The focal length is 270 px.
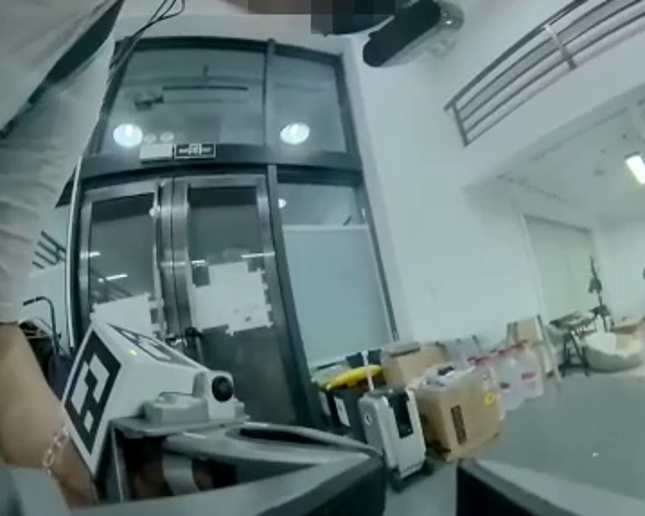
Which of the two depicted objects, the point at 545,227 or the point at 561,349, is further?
the point at 545,227

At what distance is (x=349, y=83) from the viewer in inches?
130.26

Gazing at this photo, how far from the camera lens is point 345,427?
1.913m

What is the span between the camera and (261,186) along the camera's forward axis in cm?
260.0

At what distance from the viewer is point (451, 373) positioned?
1.461 meters

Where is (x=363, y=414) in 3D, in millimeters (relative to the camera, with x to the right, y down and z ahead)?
(189, 886, 1379)

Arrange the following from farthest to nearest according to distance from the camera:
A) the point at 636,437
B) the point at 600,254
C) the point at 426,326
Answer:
the point at 600,254 → the point at 426,326 → the point at 636,437

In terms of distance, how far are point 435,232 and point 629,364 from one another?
3.053m

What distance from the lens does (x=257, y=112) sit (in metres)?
2.936

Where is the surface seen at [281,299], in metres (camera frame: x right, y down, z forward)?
(-0.349, 0.333, 2.332)

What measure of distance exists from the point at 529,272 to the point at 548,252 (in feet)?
3.826

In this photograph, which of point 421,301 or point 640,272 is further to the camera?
point 640,272

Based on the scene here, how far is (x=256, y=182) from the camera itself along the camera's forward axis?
2592mm

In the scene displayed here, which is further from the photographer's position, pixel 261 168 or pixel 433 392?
pixel 261 168

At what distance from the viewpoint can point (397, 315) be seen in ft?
7.894

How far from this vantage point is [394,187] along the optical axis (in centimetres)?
267.8

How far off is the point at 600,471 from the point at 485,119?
363.6cm

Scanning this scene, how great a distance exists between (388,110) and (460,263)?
196.9 cm

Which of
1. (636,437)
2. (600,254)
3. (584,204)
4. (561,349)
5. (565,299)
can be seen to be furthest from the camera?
(600,254)

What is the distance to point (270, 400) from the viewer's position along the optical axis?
204.8 centimetres

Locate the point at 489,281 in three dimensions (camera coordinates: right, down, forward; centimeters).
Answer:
(189.2, 20.3, 270.8)

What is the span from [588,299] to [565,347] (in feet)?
7.633

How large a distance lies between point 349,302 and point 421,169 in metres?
1.673
